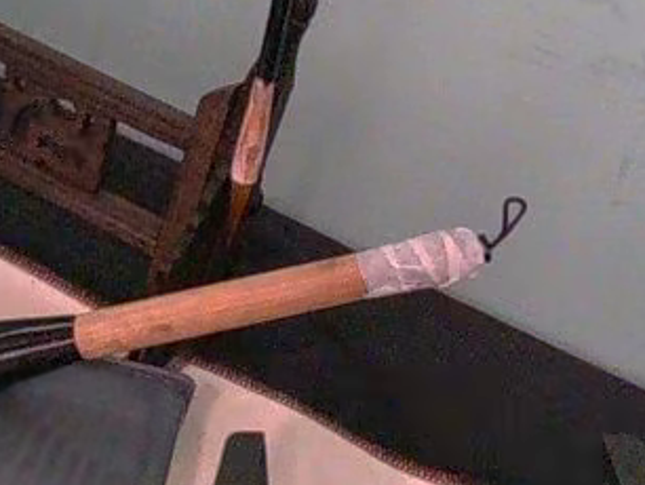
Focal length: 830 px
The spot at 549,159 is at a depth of 16.8 in.
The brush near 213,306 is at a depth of 9.3 in.
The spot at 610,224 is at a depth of 16.9 in.
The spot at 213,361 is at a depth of 14.3 in.
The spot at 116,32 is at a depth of 19.3 in.
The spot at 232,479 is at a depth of 6.1 in.
